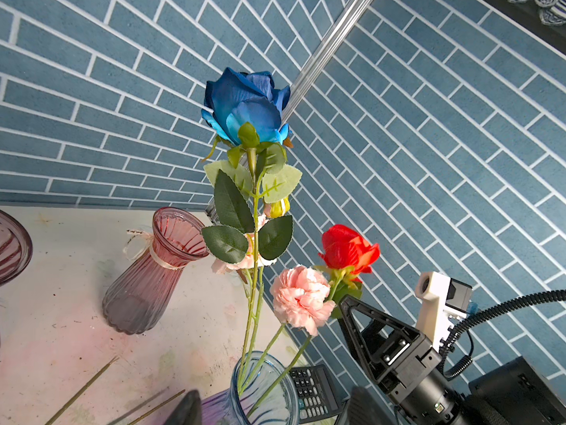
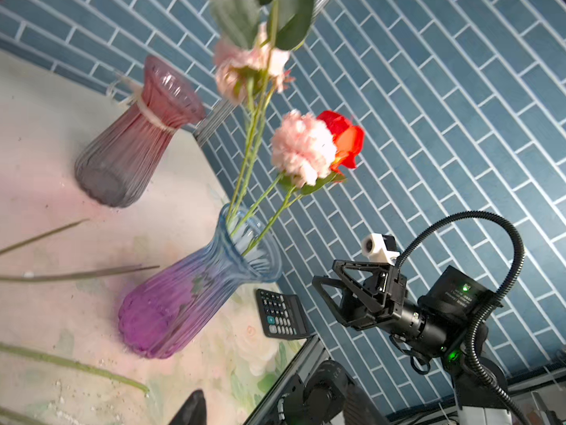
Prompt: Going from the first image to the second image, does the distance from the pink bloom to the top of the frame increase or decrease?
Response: Decrease.

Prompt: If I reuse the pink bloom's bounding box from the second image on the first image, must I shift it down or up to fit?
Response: Down.

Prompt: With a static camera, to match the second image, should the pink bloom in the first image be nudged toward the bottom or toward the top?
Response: Toward the top.

